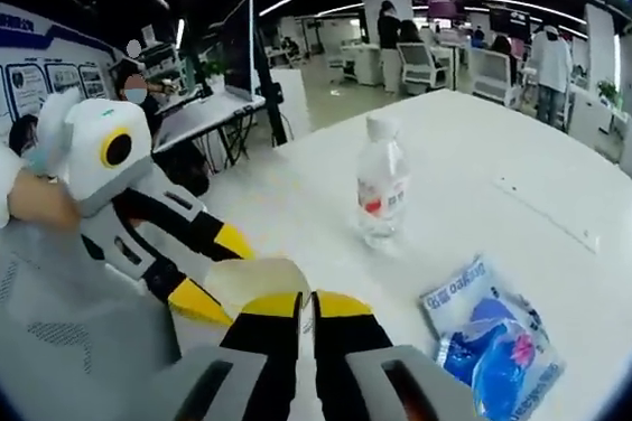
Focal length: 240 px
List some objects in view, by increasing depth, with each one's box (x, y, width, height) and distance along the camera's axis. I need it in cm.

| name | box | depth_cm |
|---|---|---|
| clear plastic bottle | [357, 115, 53, 131] | 23.5 |
| white desk | [154, 92, 110, 61] | 50.3 |
| white office chair | [398, 43, 51, 50] | 232.2 |
| white desk | [430, 45, 27, 45] | 252.1 |
| white desk | [341, 44, 41, 42] | 367.5 |
| white office chair | [324, 44, 21, 39] | 443.6 |
| white desk | [267, 49, 23, 18] | 505.2 |

